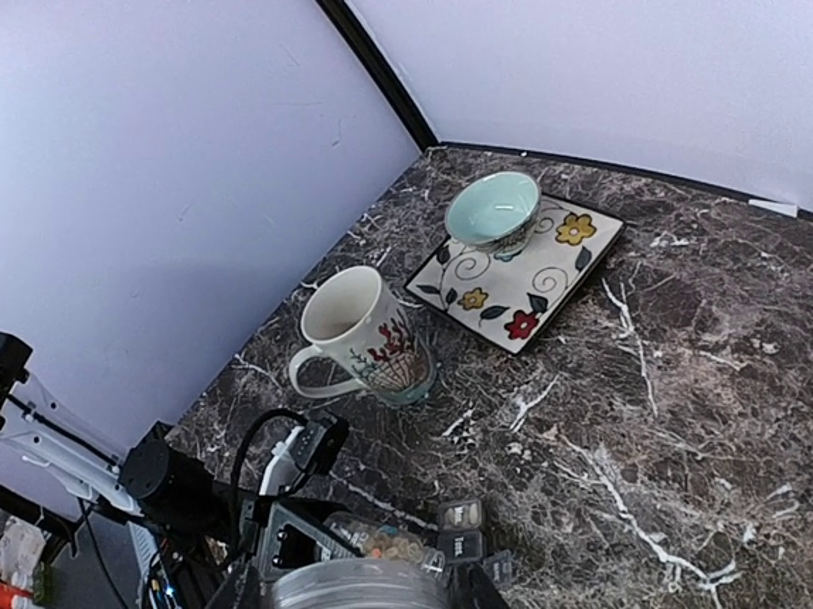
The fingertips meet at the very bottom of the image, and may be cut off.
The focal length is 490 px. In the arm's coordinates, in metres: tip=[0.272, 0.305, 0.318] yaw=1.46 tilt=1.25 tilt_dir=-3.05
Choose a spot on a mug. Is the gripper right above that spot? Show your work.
Mug: pixel (370, 354)
Going straight down, the gripper lands at: (356, 587)
Error right in the picture ~ -0.114 m (as if seen from straight overhead; perspective puts the point's pixel right of the landing spot)
Error up in the picture ~ 0.272 m
Picture right, in the arm's axes = (cos(yaw), sin(yaw)) = (cos(1.46), sin(1.46)) = (0.111, 0.994)
Picture up, in the arm's axes = (-sin(yaw), cos(yaw)) = (-0.994, 0.111)
Move = error right * picture right + error up * picture up = -0.114 * (0.111, 0.994) + 0.272 * (-0.994, 0.111) = (-0.283, -0.083) m
Target = tip + move = (0.272, 0.305) + (-0.283, -0.083) = (-0.011, 0.222) m
Distance to move = sqrt((-0.283)**2 + (-0.083)**2) = 0.295 m
Lined up (within 0.02 m)? 0.295 >= 0.02, so no
